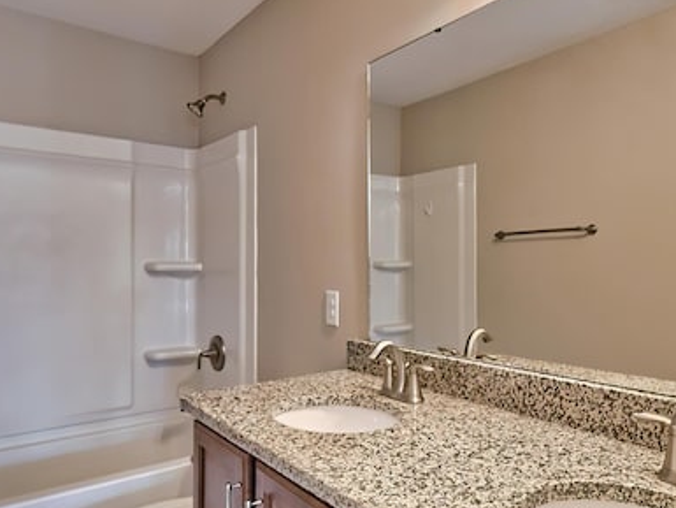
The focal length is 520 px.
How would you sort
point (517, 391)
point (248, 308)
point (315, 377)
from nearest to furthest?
point (517, 391), point (315, 377), point (248, 308)

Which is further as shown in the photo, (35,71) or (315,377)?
(35,71)

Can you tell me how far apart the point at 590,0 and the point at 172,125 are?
2368 mm

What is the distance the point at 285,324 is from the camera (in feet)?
6.96

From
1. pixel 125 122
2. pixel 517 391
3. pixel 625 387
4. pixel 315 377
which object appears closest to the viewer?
pixel 625 387

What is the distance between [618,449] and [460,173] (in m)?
0.80

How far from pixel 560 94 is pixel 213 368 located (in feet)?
6.90

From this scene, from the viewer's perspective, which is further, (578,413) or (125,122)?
(125,122)

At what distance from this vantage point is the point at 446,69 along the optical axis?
145 centimetres

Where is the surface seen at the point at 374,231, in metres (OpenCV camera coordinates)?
(0.13, -0.08, 1.69)

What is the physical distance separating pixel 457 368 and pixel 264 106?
150 centimetres

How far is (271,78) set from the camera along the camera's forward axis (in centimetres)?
227

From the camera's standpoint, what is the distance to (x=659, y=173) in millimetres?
972

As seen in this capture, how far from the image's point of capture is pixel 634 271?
1.01 meters

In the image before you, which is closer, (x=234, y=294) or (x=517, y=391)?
(x=517, y=391)

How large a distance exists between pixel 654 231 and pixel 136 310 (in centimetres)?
245

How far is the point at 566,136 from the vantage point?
115 centimetres

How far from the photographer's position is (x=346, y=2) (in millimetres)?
1821

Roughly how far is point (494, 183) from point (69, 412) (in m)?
2.27

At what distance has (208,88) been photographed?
290 cm

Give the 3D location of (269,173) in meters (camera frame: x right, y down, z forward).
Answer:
(-0.28, -0.35, 2.26)

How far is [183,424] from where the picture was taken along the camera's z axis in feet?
9.18

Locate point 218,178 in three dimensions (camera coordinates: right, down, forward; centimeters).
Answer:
(-57, -37, 265)
